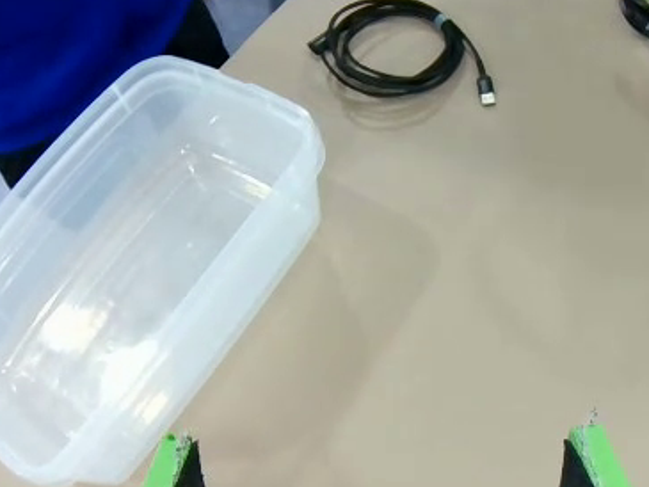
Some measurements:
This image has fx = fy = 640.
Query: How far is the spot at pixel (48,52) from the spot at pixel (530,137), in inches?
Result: 19.9 inches
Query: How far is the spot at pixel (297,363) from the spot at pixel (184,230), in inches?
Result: 6.5 inches
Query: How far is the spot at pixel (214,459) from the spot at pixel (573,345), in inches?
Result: 11.4 inches
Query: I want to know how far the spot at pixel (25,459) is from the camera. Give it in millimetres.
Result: 389 millimetres
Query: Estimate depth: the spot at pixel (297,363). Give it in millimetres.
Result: 499 millimetres
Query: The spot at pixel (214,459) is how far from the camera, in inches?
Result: 18.6 inches
